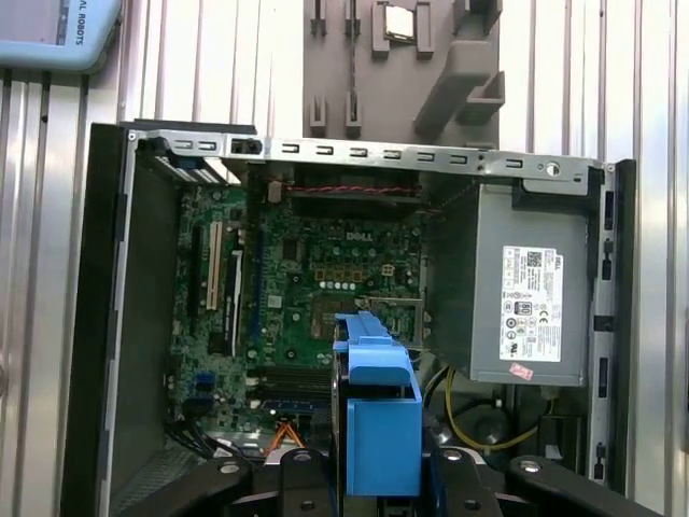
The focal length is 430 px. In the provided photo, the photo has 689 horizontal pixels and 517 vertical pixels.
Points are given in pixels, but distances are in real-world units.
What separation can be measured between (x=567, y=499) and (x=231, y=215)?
15.04 inches

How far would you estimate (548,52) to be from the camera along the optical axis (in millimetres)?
467

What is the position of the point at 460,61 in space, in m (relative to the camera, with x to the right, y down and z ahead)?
(0.087, -0.147, 0.311)

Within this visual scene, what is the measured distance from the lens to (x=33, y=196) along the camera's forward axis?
1.452ft

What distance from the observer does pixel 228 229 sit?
0.418m

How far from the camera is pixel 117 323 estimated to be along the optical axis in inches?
10.74

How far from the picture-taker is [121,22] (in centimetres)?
44.5

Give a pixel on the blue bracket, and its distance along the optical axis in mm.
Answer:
(377, 409), 117 mm

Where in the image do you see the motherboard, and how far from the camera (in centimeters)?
[313, 280], 42.9 centimeters

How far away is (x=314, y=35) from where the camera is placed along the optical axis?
449 mm

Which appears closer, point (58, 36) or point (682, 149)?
point (58, 36)

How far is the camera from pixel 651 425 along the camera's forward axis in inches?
17.84

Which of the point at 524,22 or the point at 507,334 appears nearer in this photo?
the point at 507,334

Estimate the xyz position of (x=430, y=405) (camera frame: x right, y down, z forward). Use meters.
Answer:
(0.090, 0.145, 0.435)

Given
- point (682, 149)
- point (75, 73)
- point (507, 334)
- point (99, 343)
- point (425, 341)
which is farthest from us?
point (682, 149)

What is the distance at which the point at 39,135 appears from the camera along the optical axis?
448 millimetres

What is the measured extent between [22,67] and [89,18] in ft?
0.288

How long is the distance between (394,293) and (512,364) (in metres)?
0.159

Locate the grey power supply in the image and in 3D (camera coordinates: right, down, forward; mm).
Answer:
(528, 292), at (128, 20, 292)
